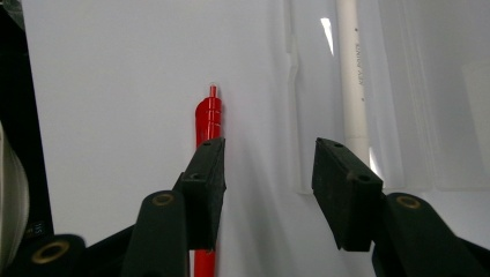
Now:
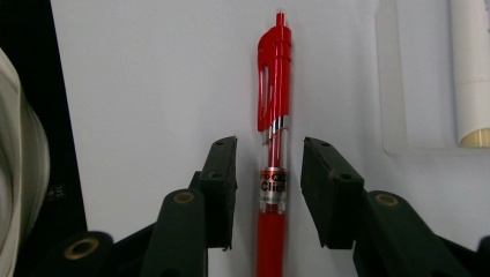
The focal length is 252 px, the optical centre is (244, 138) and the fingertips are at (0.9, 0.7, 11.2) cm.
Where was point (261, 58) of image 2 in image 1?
[198, 123]
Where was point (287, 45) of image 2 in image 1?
[217, 112]
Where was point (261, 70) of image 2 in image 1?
[198, 133]
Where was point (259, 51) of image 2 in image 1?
[196, 117]
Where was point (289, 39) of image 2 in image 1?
[219, 108]
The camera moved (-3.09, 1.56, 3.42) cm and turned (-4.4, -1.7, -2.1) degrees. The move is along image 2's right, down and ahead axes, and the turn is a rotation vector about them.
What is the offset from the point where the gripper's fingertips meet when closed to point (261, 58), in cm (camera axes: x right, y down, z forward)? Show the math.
In image 1: (198, 123)
Lens distortion: small
Without the rotation = (198, 123) rotated by (4.4, 1.7, 2.1) degrees = (206, 102)
Shift in x = 206 − 261 = -55 px
Pixels from centre = 206 − 244 = -38 px
Depth = (focal length × move right − pixels from centre × move ahead) / shift = (252 × (-3.09) − (-38) × 3.42) / (-55) = (-778.68 − (-129.96)) / (-55) = -648.72 / (-55) = 11.8 cm
Right of the camera = (x − centre x) × depth / focal length = (261 − 244) × 11.8 / 252 = 0.8 cm
Down from the camera = (y − centre y) × depth / focal length = (58 − 138) × 11.8 / 252 = -3.7 cm
Offset = (right, down, depth) − fingertips = (0.8, -3.7, 11.8) − (0.9, 0.7, 11.2) = (-0.1, -4.4, 0.6) cm
Is that point where the fingertips would close? no
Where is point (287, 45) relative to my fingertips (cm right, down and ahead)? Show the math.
In image 1: (217, 112)
Lens distortion: small
Without the rotation = (217, 112) rotated by (4.4, 1.7, 2.1) degrees = (226, 91)
Shift in x = 226 − 287 = -61 px
Pixels from centre = 226 − 244 = -18 px
Depth = (focal length × move right − pixels from centre × move ahead) / shift = (252 × (-3.09) − (-18) × 3.42) / (-61) = (-778.68 − (-61.56)) / (-61) = -717.12 / (-61) = 11.8 cm
Right of the camera = (x − centre x) × depth / focal length = (287 − 244) × 11.8 / 252 = 2.0 cm
Down from the camera = (y − centre y) × depth / focal length = (45 − 138) × 11.8 / 252 = -4.4 cm
Offset = (right, down, depth) − fingertips = (2.0, -4.4, 11.8) − (0.9, 0.7, 11.2) = (1.1, -5.1, 0.6) cm
Is that point where the fingertips would close? no
